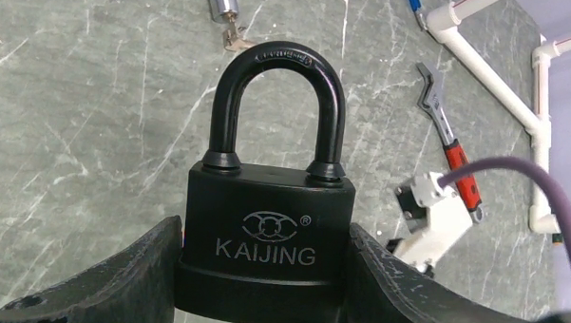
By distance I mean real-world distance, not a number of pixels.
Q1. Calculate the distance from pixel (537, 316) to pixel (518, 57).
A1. 0.501 meters

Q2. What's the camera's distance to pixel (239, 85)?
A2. 0.125 meters

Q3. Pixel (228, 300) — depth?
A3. 0.123 meters

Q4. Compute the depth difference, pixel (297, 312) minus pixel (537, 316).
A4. -0.575 meters

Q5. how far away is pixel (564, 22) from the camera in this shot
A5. 0.930 meters

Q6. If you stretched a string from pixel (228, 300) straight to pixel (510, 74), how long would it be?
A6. 0.838 meters

